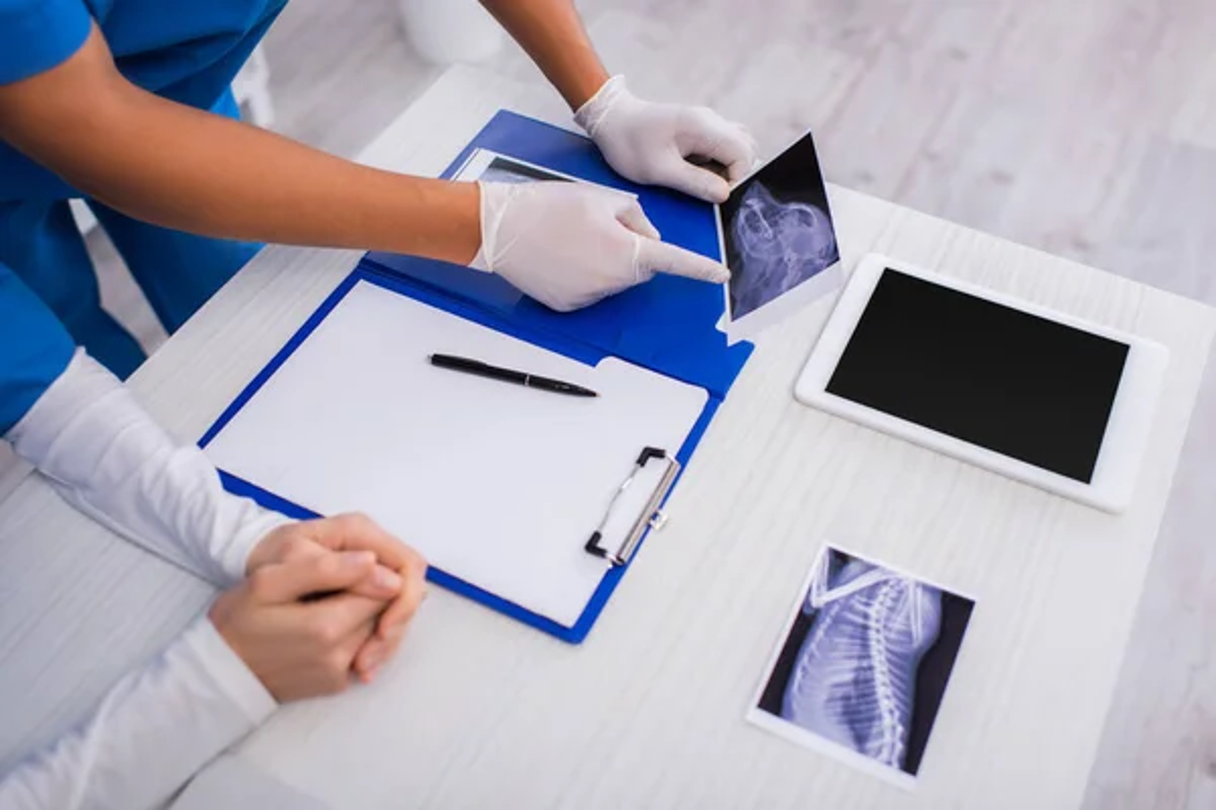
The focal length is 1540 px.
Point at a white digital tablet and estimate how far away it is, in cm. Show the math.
Position in the image: (990, 381)
Opposite edges: (827, 329), (1148, 434)
Size in the image = √((1148 - 827)² + (434 - 329)²) = 338 px
Real size ≈ 24.5 cm
Depth = focal length · real size / size in the image = 1540 · 24.5 / 338 = 111.6 cm
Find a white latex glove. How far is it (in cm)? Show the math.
Position in the image: (576, 244)
Opposite edges: (481, 225), (728, 272)
Size in the image = √((728 - 481)² + (272 - 225)²) = 251 px
Real size ≈ 18.9 cm
Depth = focal length · real size / size in the image = 1540 · 18.9 / 251 = 116.0 cm
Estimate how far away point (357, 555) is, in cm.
97.8
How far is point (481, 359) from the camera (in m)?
1.140
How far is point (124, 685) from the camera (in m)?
0.965
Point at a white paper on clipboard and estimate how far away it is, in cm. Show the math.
Position in the image: (461, 444)
Opposite edges: (250, 399), (651, 489)
Size in the image = √((651 - 250)² + (489 - 399)²) = 411 px
Real size ≈ 28.9 cm
Depth = focal length · real size / size in the image = 1540 · 28.9 / 411 = 108.3 cm
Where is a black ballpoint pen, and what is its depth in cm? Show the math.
Position in the image: (509, 375)
Opposite edges: (432, 357), (596, 395)
Size in the image = √((596 - 432)² + (395 - 357)²) = 168 px
Real size ≈ 12.3 cm
Depth = focal length · real size / size in the image = 1540 · 12.3 / 168 = 112.8 cm
